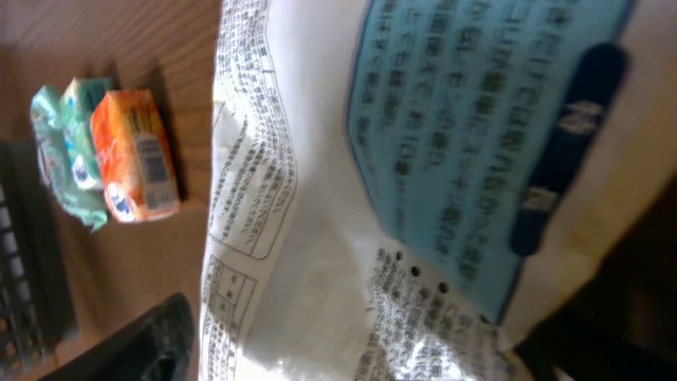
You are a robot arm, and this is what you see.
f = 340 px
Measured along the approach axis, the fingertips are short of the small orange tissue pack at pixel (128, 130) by 11.1 centimeters.
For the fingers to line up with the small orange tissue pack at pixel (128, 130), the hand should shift 11.5 centimeters left.
